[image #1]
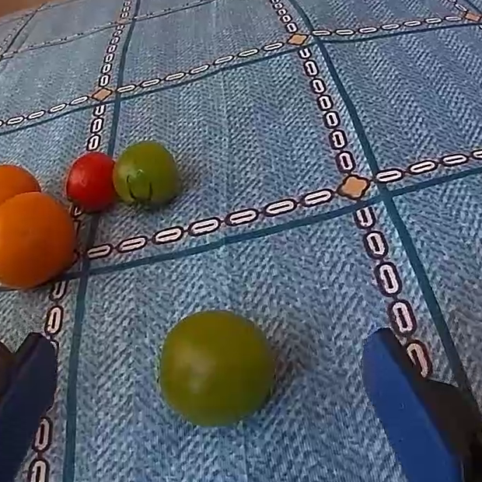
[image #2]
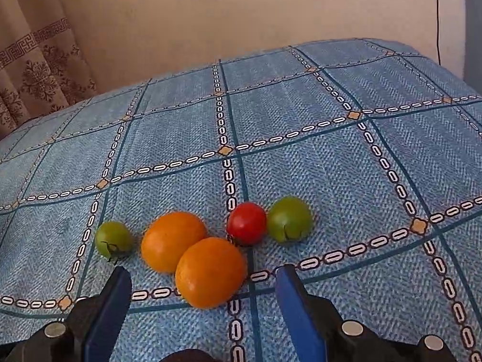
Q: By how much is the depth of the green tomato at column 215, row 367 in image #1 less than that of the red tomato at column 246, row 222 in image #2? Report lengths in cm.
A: 5.8 cm
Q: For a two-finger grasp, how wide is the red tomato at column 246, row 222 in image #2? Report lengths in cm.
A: 2.5 cm
